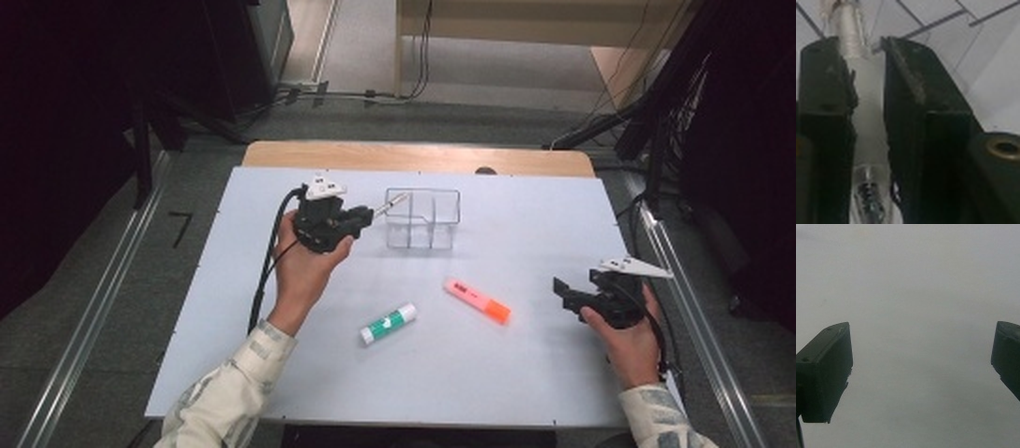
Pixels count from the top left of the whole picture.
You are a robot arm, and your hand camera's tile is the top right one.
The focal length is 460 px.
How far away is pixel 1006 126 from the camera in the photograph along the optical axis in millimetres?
299

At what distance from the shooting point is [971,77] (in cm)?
28.3

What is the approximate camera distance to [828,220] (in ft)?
0.270

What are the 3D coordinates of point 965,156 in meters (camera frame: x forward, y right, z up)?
(0.080, 0.009, -0.007)

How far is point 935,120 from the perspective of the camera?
0.262ft

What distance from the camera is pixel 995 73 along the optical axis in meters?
0.323

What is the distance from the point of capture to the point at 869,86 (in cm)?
10.1

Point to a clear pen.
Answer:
[850,32]

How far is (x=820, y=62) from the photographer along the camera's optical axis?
9.6 cm

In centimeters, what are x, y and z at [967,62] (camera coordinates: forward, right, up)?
(25.1, 3.0, 2.6)

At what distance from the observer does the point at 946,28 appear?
0.193 metres

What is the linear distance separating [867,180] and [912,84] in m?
0.021

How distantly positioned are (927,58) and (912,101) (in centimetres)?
1.7
